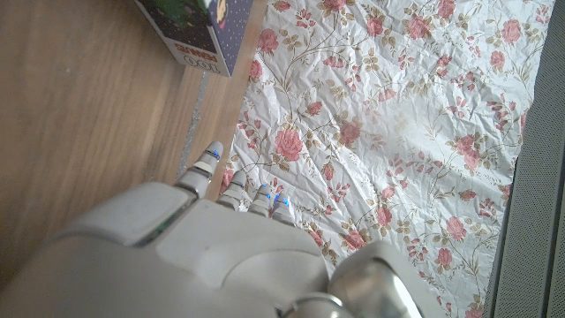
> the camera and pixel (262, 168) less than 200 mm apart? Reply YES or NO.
NO
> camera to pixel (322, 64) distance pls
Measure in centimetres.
54.1 cm
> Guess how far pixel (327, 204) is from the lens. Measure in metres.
0.546 m
